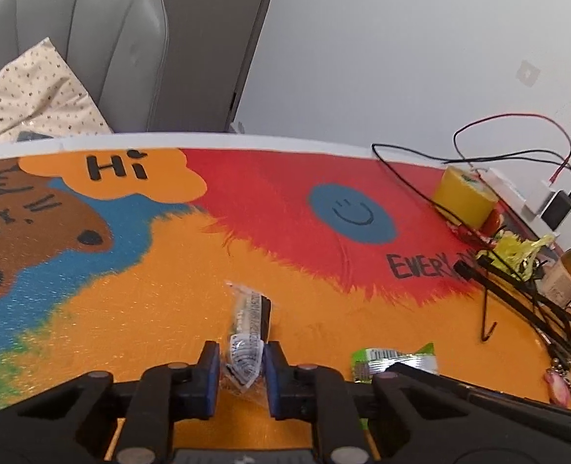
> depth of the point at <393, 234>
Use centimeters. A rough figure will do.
It's 35 cm away.
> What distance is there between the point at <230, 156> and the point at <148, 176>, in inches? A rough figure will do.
Somewhere around 4 in.
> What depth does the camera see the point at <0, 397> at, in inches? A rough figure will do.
Around 5 in.
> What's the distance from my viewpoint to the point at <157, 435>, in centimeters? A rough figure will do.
It's about 6 cm away.
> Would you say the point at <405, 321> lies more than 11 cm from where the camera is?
Yep.
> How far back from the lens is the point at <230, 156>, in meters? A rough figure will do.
0.36 m from the camera.
